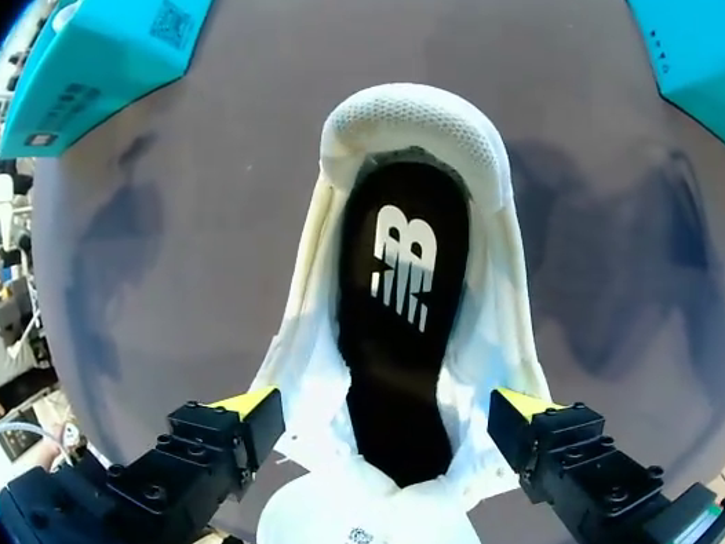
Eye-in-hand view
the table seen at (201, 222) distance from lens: 196 mm.
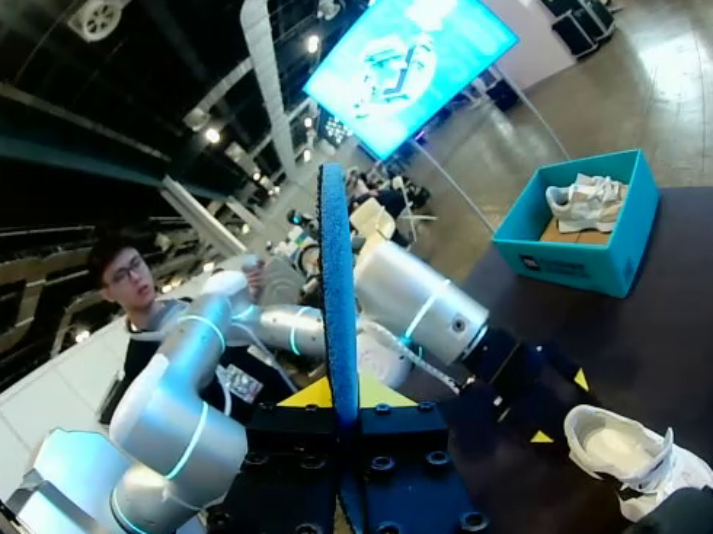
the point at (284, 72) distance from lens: 5439 mm.
